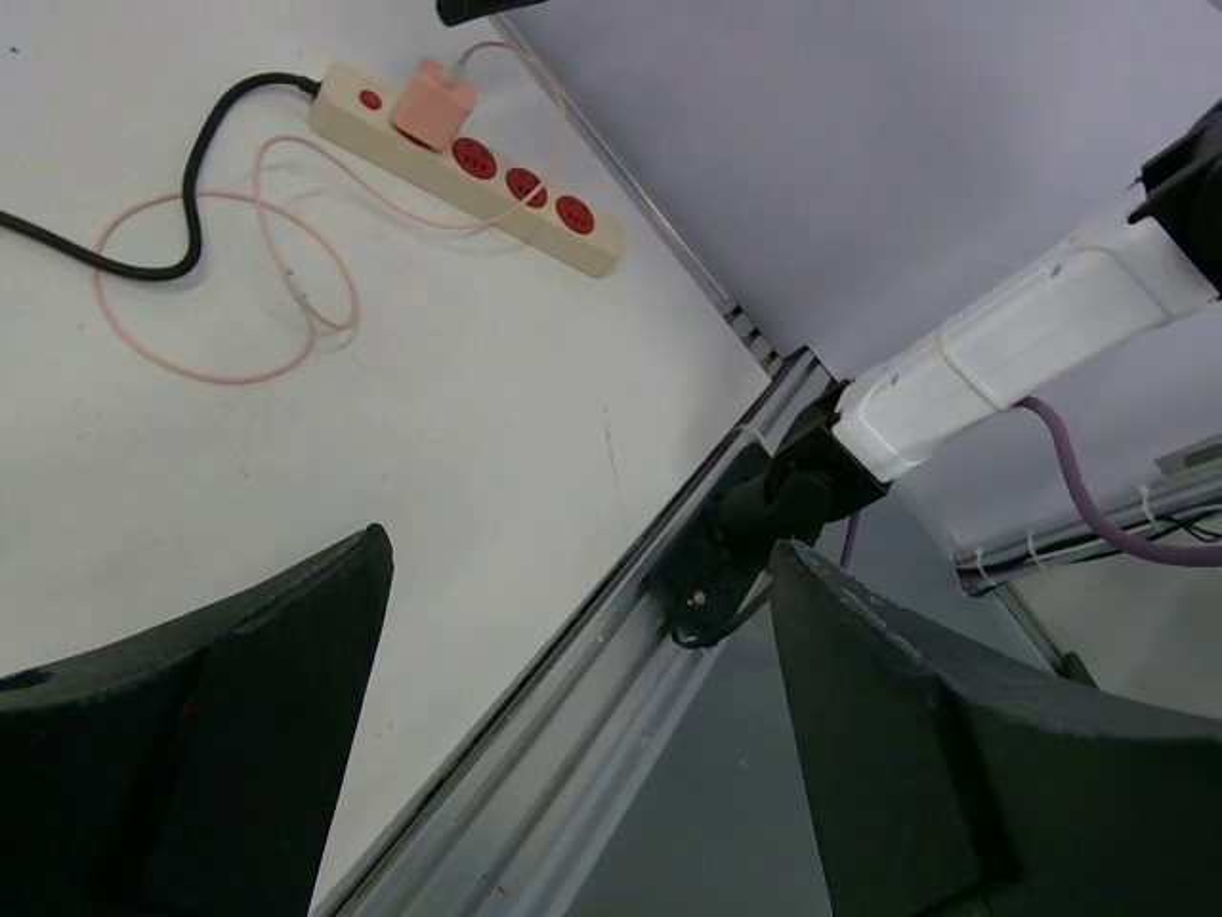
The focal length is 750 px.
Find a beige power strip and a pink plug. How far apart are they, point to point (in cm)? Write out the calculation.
Beige power strip: at (472, 176), depth ≈ 54.2 cm
Pink plug: at (430, 113), depth ≈ 50.4 cm
Difference in the image plane ≈ 3.6 cm
Depth difference = 54.2 - 50.4 = 3.8 cm
Total distance = √(difference in the image plane² + depth difference²) = √(3.6² + 3.8²) = 5.2 cm
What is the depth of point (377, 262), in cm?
49.3
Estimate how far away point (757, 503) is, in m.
0.523
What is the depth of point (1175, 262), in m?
0.326
